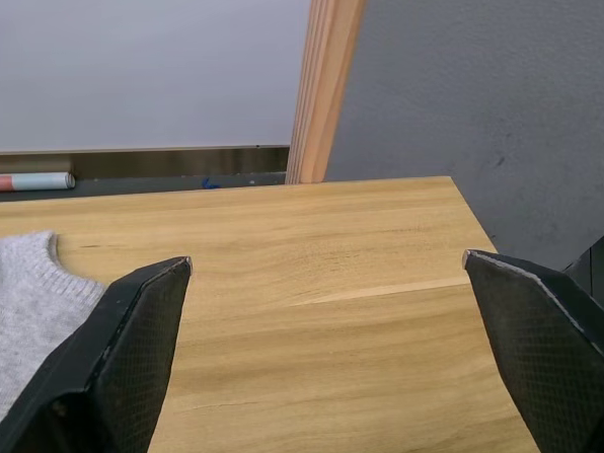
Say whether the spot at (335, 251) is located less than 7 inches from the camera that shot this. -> nope
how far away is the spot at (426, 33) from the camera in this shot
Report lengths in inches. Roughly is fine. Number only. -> 17
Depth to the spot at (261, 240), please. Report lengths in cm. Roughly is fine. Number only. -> 25
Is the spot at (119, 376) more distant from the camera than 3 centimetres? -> yep
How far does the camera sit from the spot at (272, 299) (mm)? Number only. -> 222
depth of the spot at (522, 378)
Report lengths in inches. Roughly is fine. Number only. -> 3
